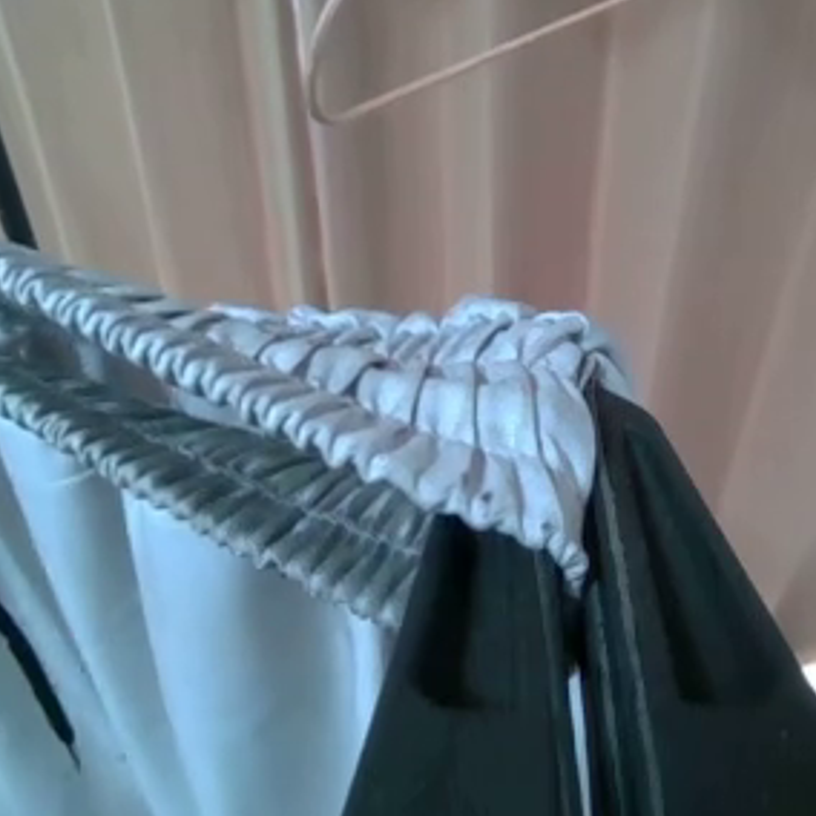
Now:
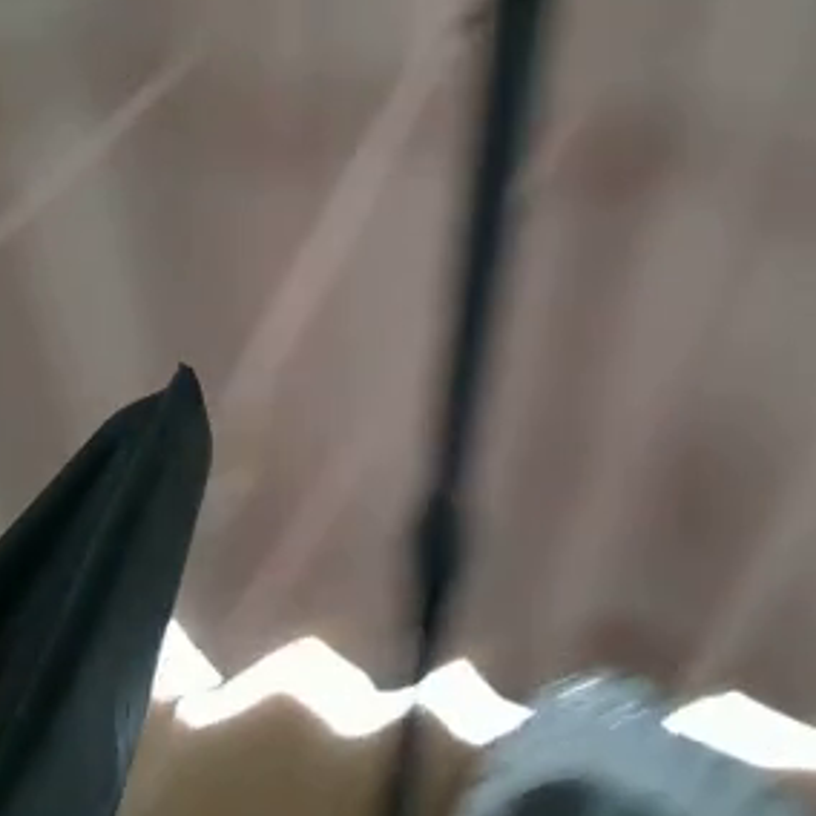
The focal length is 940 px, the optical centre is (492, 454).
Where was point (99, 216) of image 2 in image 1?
[643, 94]
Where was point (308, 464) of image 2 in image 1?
[751, 385]
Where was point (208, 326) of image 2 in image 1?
[703, 216]
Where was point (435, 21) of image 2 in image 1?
out of view
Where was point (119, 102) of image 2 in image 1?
out of view
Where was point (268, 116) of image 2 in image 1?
out of view
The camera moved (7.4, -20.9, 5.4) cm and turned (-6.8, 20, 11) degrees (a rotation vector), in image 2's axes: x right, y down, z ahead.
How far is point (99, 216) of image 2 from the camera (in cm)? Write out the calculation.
Match in image 1: (643, 94)
Lens distortion: small
With the camera's turn undone = (643, 94) rotated by (6.8, -20, -11) degrees = (223, -41)
Shift in y = -41 - 216 = -257 px
Pixels from centre = -41 - 454 = -495 px
Depth = (focal length * move down - pixels from centre * move ahead) / shift = (940 * (-20.9) - (-495) * 5.4) / (-257) = (-19646 - (-2673)) / (-257) = -16973 / (-257) = 66.0 cm
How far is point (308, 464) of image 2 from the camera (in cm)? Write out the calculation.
Match in image 1: (751, 385)
Lens distortion: small
With the camera's turn undone = (751, 385) rotated by (6.8, -20, -11) degrees = (391, 258)
Shift in y = 258 - 464 = -206 px
Pixels from centre = 258 - 454 = -196 px
Depth = (focal length * move down - pixels from centre * move ahead) / shift = (940 * (-20.9) - (-196) * 5.4) / (-206) = (-19646 - (-1058.4)) / (-206) = -18587.6 / (-206) = 90.2 cm
